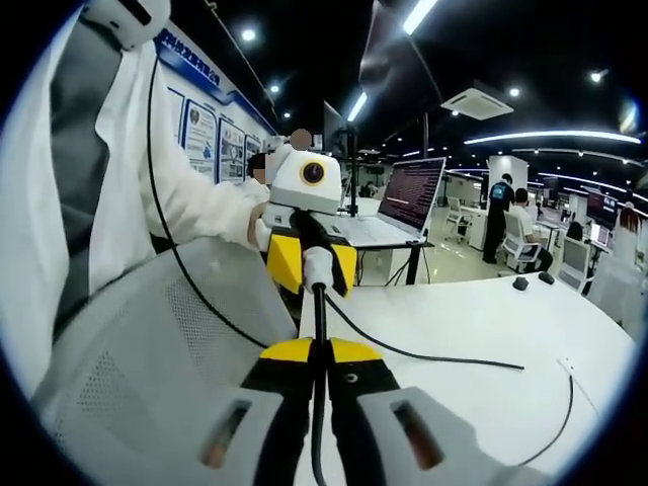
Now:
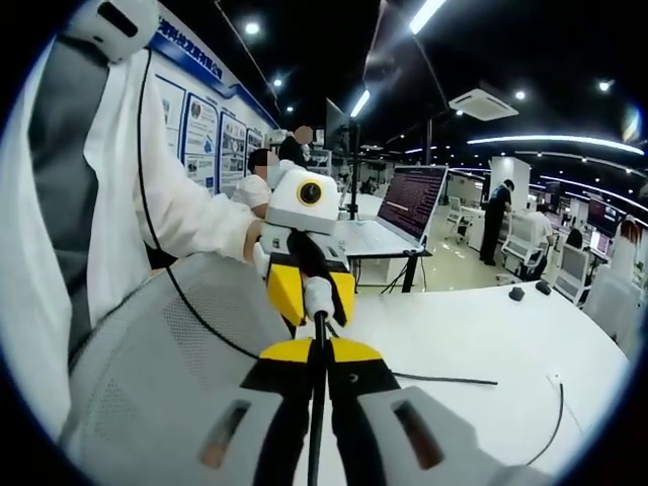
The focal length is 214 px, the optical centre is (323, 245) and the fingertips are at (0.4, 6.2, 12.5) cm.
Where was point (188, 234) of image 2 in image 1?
[192, 219]
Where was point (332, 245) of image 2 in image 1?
[335, 224]
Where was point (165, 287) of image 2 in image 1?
[170, 265]
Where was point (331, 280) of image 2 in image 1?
[332, 252]
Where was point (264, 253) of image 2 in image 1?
[266, 227]
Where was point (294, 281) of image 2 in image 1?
[294, 252]
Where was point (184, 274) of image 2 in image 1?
[189, 255]
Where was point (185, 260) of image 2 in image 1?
[189, 244]
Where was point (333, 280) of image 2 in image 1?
[334, 251]
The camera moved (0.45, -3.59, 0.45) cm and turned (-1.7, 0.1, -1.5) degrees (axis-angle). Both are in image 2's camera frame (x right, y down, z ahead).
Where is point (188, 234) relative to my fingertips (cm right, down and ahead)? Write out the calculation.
Same point in image 1: (192, 219)
Lens distortion: too large to triangulate
Depth by eye ≈ 26.7 cm
Right of the camera ≈ -19.6 cm
Down from the camera ≈ -1.6 cm
From the fingertips = (right, down, depth) - fingertips = (-19.6, -1.6, 26.7) - (0.4, 6.2, 12.5) = (-20.0, -7.8, 14.2) cm
Between the fingers? no
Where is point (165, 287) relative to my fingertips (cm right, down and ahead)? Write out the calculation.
Same point in image 1: (170, 265)
Lens distortion: too large to triangulate
Depth by eye ≈ 19.2 cm
Right of the camera ≈ -18.0 cm
Down from the camera ≈ 4.8 cm
From the fingertips = (right, down, depth) - fingertips = (-18.0, 4.8, 19.2) - (0.4, 6.2, 12.5) = (-18.4, -1.4, 6.7) cm
Between the fingers? no
